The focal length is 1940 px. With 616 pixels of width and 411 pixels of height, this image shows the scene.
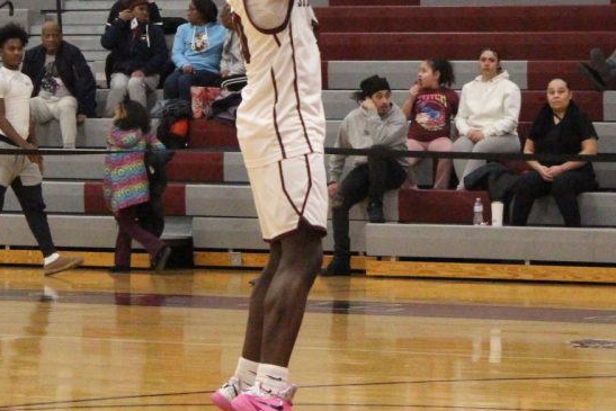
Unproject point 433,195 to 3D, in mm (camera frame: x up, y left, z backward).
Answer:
(79, -980, -15201)

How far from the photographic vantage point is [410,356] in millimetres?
9364

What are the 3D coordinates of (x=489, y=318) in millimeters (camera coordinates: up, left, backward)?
(-678, -1092, -11694)

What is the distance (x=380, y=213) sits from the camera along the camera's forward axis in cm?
1535

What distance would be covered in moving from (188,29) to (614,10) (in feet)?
12.6

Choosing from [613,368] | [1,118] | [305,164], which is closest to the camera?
[305,164]

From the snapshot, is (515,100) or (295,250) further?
(515,100)

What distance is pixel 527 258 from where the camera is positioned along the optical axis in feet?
48.1

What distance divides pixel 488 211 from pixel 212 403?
8.14 m

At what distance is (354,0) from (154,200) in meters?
4.28

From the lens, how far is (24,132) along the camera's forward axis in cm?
1547

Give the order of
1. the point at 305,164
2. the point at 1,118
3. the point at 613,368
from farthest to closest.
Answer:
the point at 1,118 → the point at 613,368 → the point at 305,164

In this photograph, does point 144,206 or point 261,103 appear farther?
point 144,206

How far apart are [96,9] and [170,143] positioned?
3.97 metres

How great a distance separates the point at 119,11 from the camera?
18.0 meters

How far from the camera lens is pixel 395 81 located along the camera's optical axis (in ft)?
56.6

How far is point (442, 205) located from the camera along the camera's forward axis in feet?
49.8

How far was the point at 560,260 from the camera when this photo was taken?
14.6m

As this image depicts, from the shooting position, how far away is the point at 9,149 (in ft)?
49.2

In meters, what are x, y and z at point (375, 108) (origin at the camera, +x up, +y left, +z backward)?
(0.76, -0.53, -15.17)

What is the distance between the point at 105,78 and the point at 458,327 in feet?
26.0

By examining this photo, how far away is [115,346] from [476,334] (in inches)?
78.9

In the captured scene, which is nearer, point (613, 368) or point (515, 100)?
point (613, 368)
